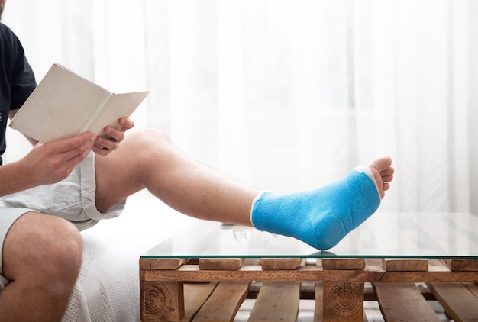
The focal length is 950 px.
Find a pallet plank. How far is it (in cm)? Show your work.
Location: (405, 265)
Endpoints: (383, 264), (427, 265)
Size in the image = sqrt((427 - 383)**2 + (265 - 264)**2) = 44 px
Real size ~ 8.8 cm
Distance from the camera = focal length * real size / size in the image = 950 * 8.8 / 44 = 190.0 cm
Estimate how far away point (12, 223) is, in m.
1.873
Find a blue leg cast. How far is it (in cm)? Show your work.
Location: (318, 211)
Endpoints: (253, 223), (379, 199)
Size in the image = sqrt((379 - 253)**2 + (223 - 199)**2) = 128 px
Real size ~ 26.9 cm
Distance from the camera = focal length * real size / size in the image = 950 * 26.9 / 128 = 199.6 cm
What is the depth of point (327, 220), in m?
1.927
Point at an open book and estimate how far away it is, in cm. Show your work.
Location: (71, 107)
Endpoints: (16, 114), (147, 94)
Size in the image = sqrt((147 - 16)**2 + (114 - 94)**2) = 133 px
Real size ~ 25.7 cm
Distance from the camera = focal length * real size / size in the image = 950 * 25.7 / 133 = 183.6 cm
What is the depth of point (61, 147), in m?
1.870
